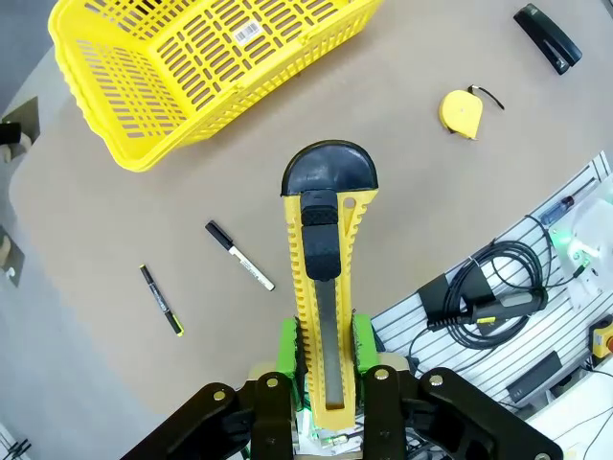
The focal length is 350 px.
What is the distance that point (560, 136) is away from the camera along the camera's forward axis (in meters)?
0.421

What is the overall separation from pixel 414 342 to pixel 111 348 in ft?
1.989

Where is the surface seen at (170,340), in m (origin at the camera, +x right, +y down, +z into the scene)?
(-0.233, 0.189, 0.555)

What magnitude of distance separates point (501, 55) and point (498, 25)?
50 millimetres

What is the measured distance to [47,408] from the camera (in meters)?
1.900

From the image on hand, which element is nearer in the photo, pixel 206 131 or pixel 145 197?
pixel 206 131

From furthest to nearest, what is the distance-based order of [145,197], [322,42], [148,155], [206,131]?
[145,197]
[206,131]
[322,42]
[148,155]

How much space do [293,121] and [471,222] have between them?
0.294m

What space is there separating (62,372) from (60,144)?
202.9cm

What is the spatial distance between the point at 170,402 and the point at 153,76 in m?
0.581

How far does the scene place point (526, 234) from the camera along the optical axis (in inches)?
23.60

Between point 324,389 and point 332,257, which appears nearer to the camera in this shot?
point 332,257

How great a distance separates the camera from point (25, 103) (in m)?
1.390

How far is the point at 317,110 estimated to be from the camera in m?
0.455

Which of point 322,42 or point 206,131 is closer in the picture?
point 322,42

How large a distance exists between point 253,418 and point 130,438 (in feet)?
8.054

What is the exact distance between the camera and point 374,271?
1.620 ft

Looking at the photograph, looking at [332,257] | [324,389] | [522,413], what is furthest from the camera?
[522,413]

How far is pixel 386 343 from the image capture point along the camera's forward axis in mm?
673

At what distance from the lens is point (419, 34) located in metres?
0.417

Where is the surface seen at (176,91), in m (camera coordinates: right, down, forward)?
(-0.189, -0.208, 0.460)

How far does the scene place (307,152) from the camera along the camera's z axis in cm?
11.9

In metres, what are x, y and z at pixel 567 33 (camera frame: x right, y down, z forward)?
(0.434, -0.329, 0.380)
